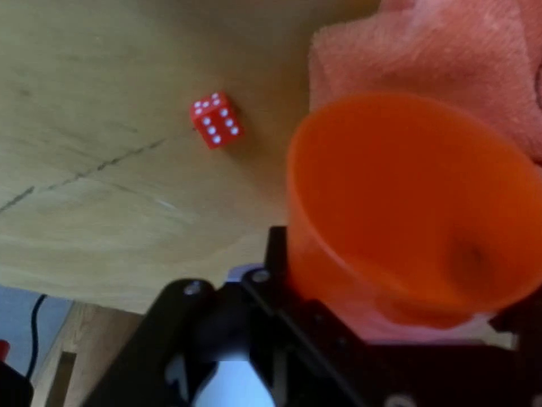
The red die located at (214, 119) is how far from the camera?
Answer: Somewhere near 15 centimeters.
